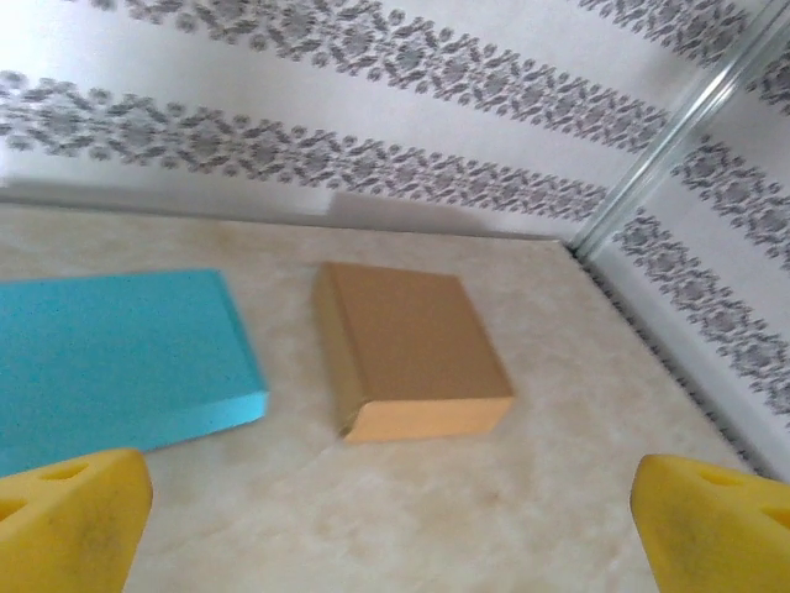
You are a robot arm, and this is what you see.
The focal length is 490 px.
Prompt: How far does the blue box located at [138, 361] sit to either side of the jaws? (Unit: centimeters) No need to be exact.
Response: left: 17

Prompt: How far do the arm's fingertips sit from the cardboard box located at [415, 367]? (Unit: centimeters) No need to be exact.
Response: 31

Prompt: So how far away from us is the blue box located at [138, 361] in this picture? (Unit: centimeters) No need to be exact.
Response: 33

